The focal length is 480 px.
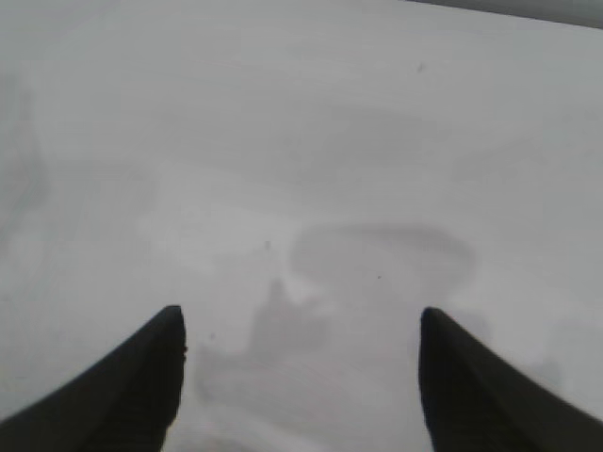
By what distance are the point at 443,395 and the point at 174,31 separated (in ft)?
0.78

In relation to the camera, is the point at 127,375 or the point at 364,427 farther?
the point at 364,427

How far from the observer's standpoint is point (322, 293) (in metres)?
0.23

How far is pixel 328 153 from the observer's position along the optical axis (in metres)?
0.24

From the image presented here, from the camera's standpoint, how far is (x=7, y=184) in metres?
0.27

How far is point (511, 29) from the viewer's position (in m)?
0.24

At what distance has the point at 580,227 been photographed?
0.712 feet

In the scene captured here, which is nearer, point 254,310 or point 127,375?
point 127,375

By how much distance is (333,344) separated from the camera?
8.79 inches

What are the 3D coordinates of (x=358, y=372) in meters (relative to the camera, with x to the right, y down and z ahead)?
(0.024, 0.071, 0.219)

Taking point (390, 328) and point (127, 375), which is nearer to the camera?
point (127, 375)

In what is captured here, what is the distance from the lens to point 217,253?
0.788 ft

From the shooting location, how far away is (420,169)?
0.763 ft

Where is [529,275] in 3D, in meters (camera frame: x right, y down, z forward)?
(0.100, 0.026, 0.216)

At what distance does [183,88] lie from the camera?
260 mm

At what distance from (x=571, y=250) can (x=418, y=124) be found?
0.292 ft

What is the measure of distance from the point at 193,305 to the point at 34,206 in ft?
0.34

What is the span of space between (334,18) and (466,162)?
0.10 metres

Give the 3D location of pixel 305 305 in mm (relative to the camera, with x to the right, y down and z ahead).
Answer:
(1, 43, 229)

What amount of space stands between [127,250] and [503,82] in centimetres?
20.4

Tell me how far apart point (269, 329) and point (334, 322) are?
0.03m
